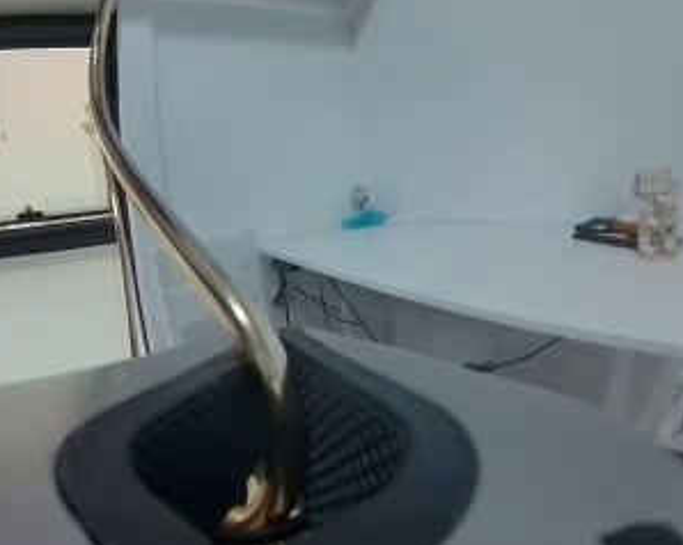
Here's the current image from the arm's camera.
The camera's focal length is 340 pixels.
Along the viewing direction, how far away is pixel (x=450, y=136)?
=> around 117.9 centimeters
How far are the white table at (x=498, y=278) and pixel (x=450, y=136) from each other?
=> around 68.6 centimeters
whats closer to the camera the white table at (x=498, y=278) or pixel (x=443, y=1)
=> the white table at (x=498, y=278)
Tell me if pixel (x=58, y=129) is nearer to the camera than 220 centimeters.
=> yes
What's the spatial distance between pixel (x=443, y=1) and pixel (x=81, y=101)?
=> around 148.5 centimeters
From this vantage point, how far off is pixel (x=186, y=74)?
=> around 92.4 centimeters
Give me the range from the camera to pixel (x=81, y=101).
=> around 101.6 centimeters
